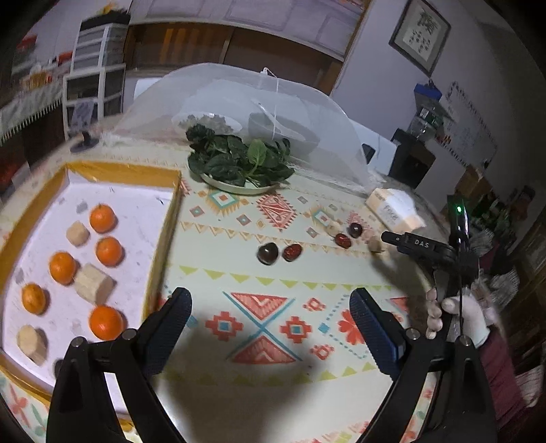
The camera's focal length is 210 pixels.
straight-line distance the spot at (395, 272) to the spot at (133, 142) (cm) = 60.7
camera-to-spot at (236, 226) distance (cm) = 29.8
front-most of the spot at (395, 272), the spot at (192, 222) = spot at (192, 222)
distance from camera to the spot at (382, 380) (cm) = 18.5
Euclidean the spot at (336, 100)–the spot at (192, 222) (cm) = 143.5
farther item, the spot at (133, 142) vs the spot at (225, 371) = spot at (133, 142)
